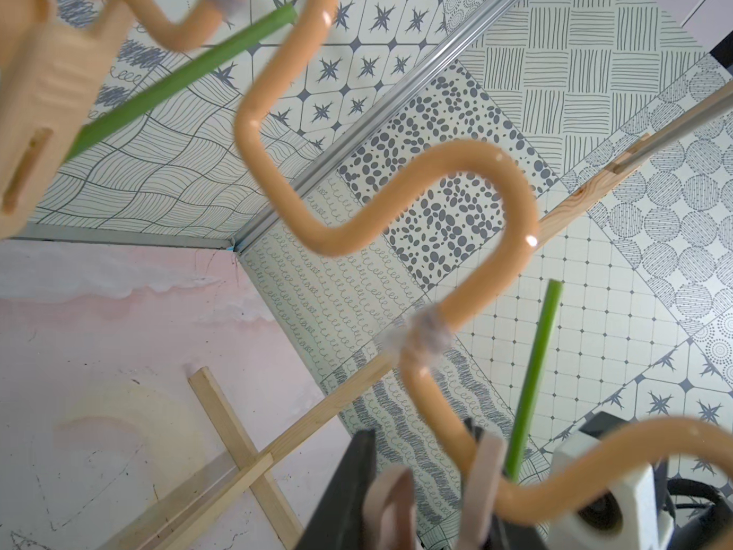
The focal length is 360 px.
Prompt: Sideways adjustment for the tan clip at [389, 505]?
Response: 6 mm to the left

